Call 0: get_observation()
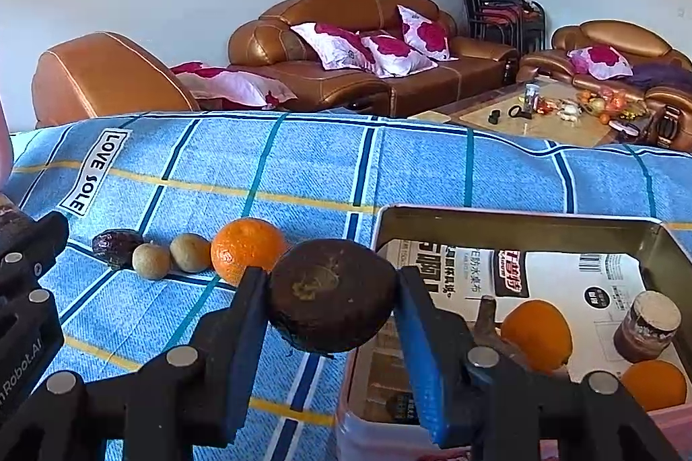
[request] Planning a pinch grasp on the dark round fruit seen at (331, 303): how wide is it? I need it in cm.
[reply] roughly 3.4 centimeters
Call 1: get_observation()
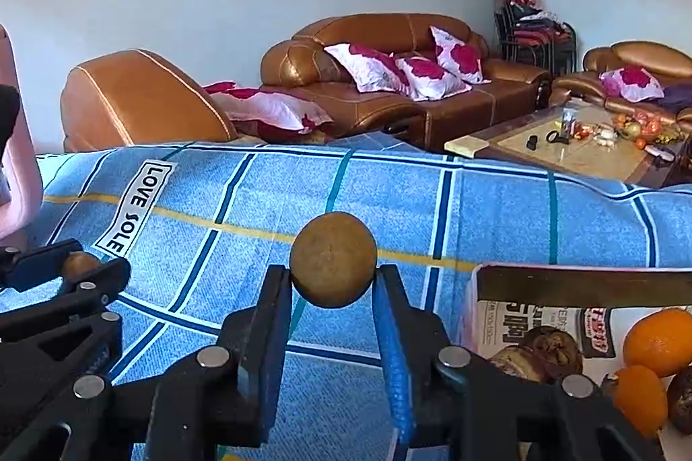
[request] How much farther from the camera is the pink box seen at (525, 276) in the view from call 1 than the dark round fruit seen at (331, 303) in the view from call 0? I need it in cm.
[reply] 10.7 centimeters
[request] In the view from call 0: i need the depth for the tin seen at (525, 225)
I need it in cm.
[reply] roughly 24.2 centimeters
